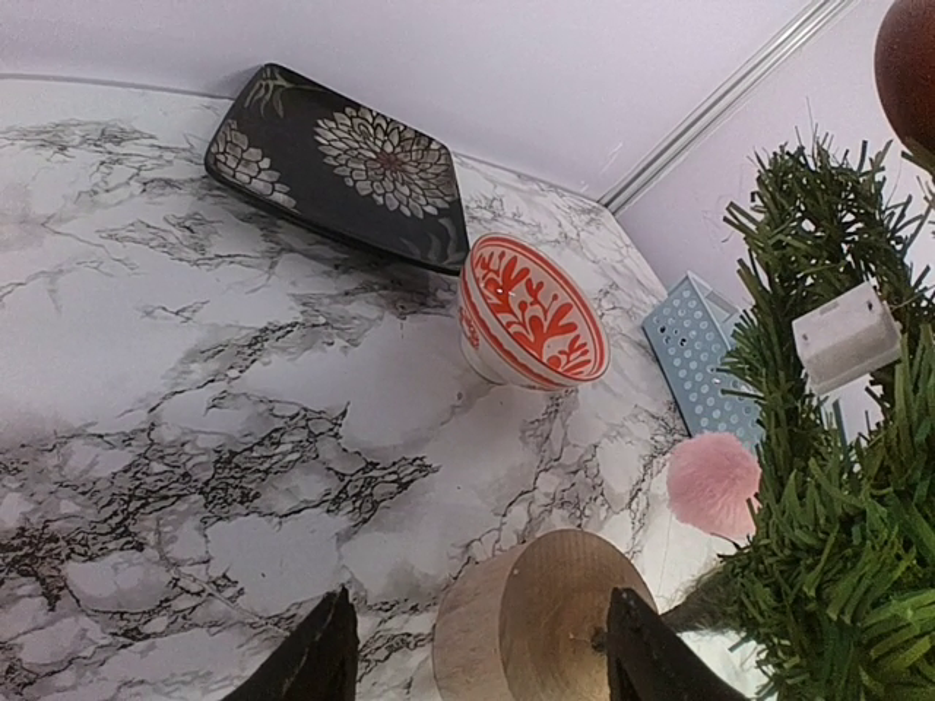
<question>Does the dark floral plate at pixel (319,159) fall inside the right half of the frame?</question>
<answer>No.</answer>
<question>If an object at the centre and the small white box at pixel (845,339) were listed from left to right, would the small white box at pixel (845,339) be listed after or before the centre object?</question>
<answer>After.</answer>
<question>A puck slides from the dark floral plate at pixel (319,159) horizontally toward the left border of the image. Will it go over the image's central vertical line?</question>
<answer>No.</answer>
<question>Is the horizontal gap from the small white box at pixel (845,339) to the right edge bigger than half the image width?</question>
<answer>No.</answer>
